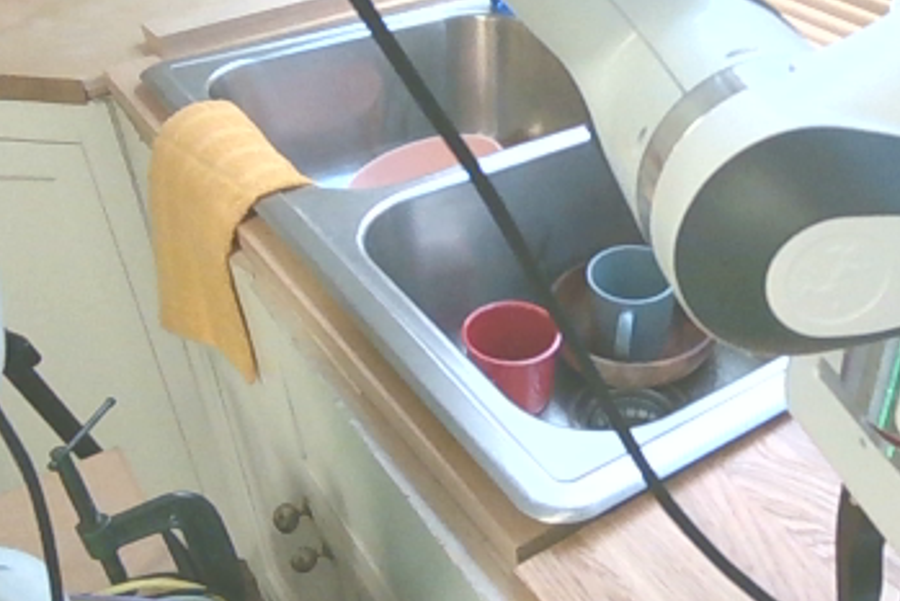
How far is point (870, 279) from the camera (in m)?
0.322
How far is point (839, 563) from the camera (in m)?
0.522
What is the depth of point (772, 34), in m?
0.371
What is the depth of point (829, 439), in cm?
49.9
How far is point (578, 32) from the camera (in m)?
0.393
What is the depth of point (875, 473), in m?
0.461
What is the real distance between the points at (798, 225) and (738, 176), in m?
0.023
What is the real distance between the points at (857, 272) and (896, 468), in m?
0.157
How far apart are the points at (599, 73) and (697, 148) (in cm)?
9.4
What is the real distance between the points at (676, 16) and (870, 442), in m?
0.209
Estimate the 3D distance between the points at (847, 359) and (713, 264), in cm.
12.8
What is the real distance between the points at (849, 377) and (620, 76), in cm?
15.5
